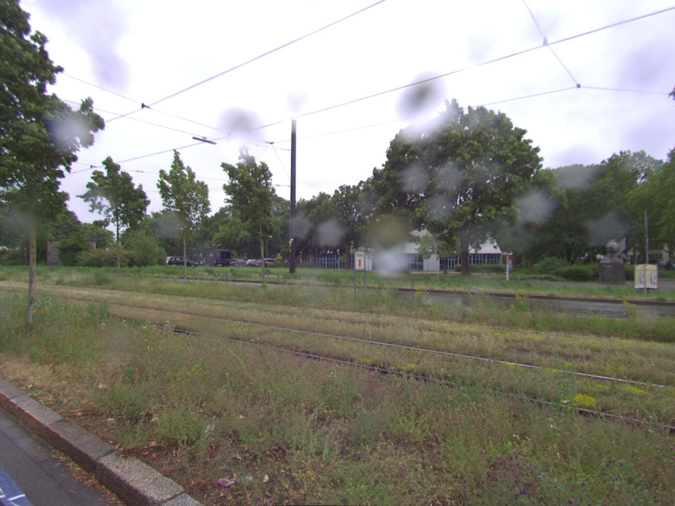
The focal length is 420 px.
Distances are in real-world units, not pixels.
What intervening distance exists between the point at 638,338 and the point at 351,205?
39.4m

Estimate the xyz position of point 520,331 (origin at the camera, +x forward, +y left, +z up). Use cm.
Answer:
(860, -363, -152)

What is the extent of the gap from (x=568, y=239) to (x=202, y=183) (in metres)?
41.1

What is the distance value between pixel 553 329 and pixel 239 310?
7645 millimetres

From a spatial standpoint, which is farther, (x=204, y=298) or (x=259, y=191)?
(x=259, y=191)

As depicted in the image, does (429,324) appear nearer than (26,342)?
No

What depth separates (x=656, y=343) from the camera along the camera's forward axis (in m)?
7.34

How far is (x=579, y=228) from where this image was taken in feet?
165

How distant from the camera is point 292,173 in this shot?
3072 centimetres

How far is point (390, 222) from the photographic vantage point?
3171 cm

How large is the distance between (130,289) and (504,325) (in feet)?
54.4

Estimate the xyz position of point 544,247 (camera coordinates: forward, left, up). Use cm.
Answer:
(5064, -2420, 59)

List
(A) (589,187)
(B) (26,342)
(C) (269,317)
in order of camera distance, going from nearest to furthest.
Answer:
(B) (26,342), (C) (269,317), (A) (589,187)

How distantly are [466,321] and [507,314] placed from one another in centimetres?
99

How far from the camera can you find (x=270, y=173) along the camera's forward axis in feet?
58.6

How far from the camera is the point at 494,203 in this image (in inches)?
1178

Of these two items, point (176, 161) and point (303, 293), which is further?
point (176, 161)

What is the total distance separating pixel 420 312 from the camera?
11.1 metres

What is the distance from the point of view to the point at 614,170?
213 ft

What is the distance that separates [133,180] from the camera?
949 inches

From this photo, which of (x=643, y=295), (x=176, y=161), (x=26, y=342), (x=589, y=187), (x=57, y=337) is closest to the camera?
(x=26, y=342)

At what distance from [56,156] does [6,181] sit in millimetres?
897

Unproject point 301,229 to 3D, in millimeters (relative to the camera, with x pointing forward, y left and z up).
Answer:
(52583, 4601, 2899)
